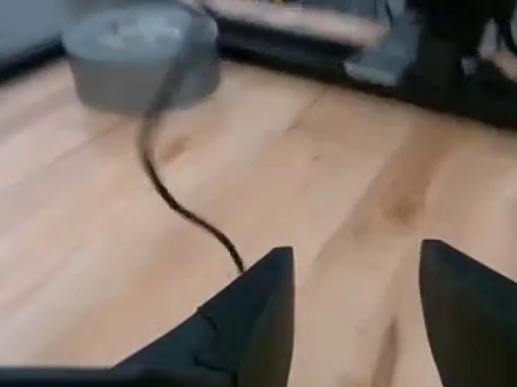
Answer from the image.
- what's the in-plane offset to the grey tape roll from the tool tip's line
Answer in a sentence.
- To aim the arm at the grey tape roll, jog it 176 millimetres to the left and 19 millimetres up.
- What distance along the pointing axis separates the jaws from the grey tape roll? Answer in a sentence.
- Counting only the direction the gripper points, the grey tape roll is ahead of the jaw tips by 365 millimetres.
